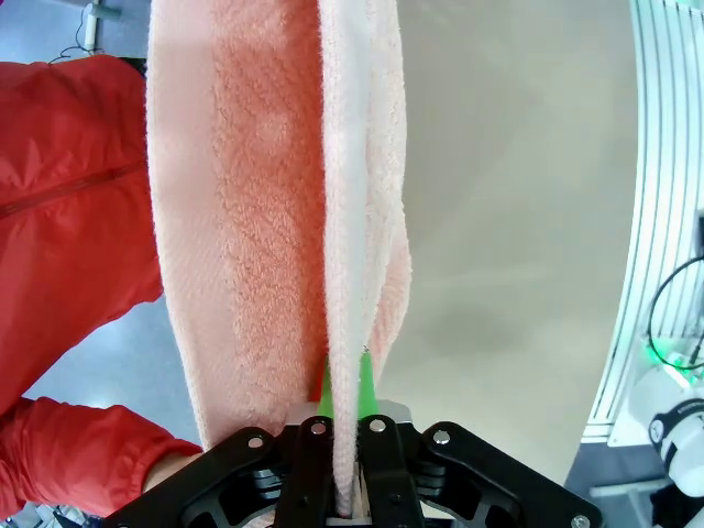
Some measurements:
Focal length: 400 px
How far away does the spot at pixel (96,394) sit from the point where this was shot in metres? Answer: 2.05 metres
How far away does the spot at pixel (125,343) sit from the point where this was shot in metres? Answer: 1.85 metres
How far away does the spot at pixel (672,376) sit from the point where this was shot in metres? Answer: 0.51 metres
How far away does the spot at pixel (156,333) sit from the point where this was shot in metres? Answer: 1.77 metres
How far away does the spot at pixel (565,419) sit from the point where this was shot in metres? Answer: 0.49 metres
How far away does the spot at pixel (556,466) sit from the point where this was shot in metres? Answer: 0.52 metres
